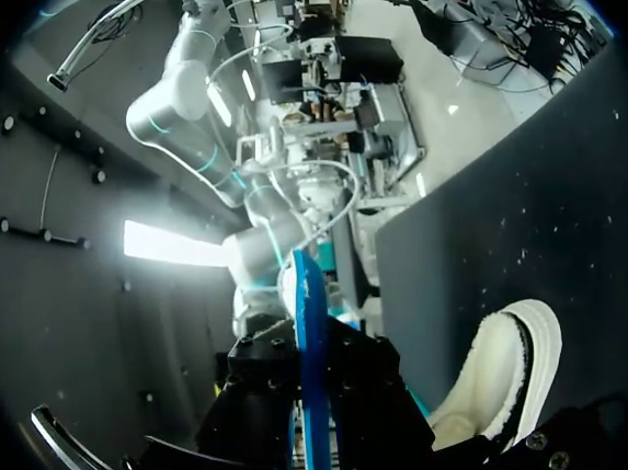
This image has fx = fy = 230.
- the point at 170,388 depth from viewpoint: 2294 mm.
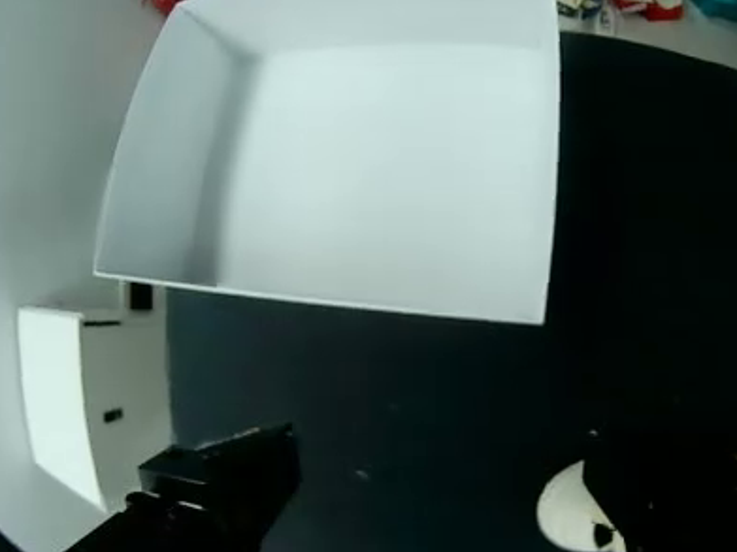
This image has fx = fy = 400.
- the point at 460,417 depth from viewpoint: 349 mm.
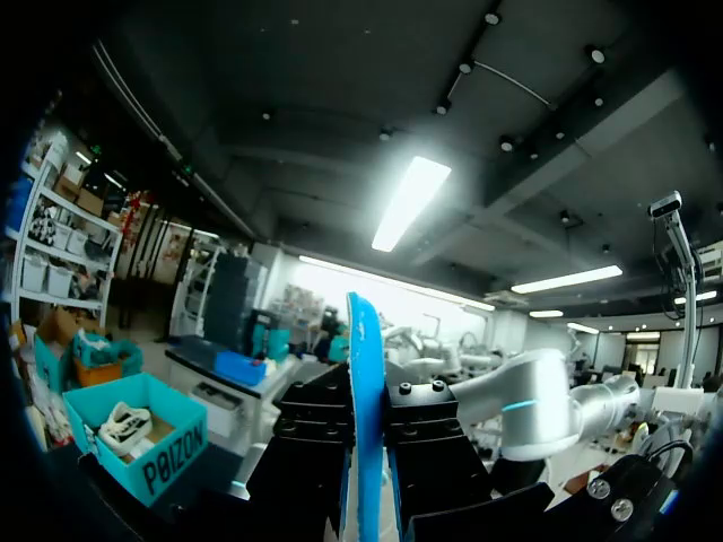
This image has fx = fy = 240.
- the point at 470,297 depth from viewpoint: 4617 mm.
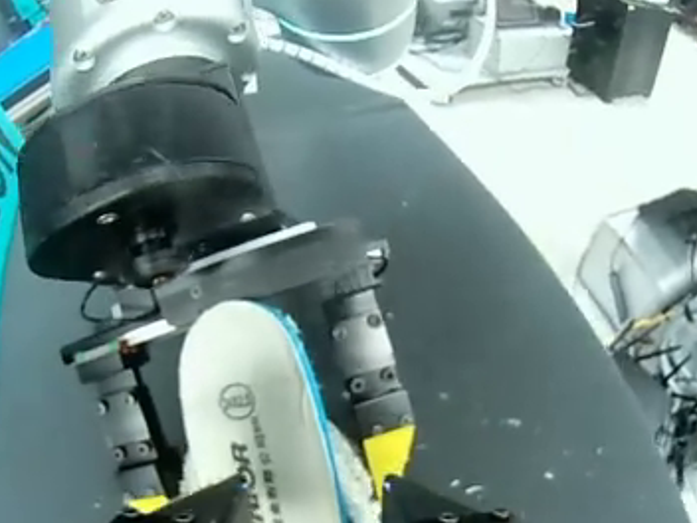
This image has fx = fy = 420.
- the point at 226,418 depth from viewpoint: 125 mm.
